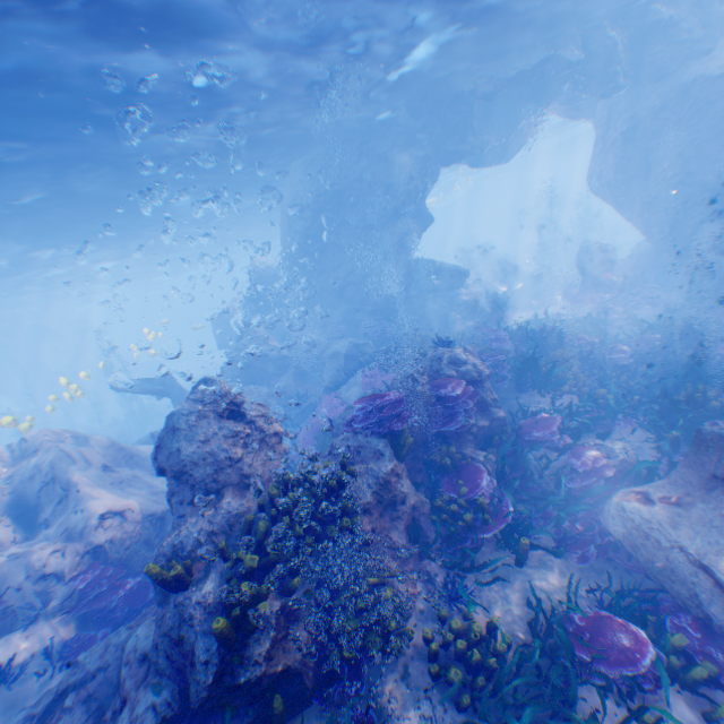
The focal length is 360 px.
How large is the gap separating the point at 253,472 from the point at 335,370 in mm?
11793

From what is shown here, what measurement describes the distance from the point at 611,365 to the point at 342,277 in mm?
14937

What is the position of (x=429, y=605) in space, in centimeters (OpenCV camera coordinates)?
(107, 387, 575)

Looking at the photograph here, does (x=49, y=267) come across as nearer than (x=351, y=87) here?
No

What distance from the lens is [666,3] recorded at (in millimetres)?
15328

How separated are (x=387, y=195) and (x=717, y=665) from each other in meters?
20.2

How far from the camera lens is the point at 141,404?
103 feet

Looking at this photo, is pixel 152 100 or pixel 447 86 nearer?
pixel 152 100

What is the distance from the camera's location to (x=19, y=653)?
6.62m

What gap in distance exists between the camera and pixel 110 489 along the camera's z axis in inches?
380

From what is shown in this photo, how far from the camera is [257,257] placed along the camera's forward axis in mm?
58344

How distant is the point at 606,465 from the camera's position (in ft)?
25.4

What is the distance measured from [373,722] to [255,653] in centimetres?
176

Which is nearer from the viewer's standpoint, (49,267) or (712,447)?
(712,447)

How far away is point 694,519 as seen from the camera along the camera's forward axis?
219 inches

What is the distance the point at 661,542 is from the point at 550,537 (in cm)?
184

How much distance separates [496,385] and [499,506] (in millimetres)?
4510

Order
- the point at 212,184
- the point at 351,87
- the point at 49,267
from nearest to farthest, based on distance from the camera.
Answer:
the point at 351,87, the point at 212,184, the point at 49,267

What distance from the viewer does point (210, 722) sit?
455 centimetres

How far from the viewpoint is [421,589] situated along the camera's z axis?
597cm

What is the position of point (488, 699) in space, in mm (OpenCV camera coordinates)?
(1669, 4467, 4789)

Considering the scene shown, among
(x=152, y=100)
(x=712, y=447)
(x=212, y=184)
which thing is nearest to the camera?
(x=712, y=447)

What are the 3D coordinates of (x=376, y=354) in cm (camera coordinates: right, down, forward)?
(69, -36, 1762)
